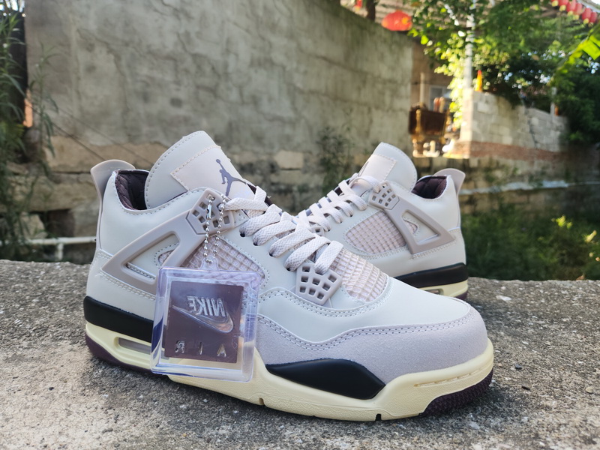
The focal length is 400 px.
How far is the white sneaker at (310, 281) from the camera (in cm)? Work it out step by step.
Edges: (97, 228), (492, 347)
Real size across the line of sight ~ 29.0 cm
Size in the image = sqrt((492 - 97)**2 + (347 - 228)**2) = 413 px
Depth = focal length * real size / size in the image = 400 * 29.0 / 413 = 28.1 cm
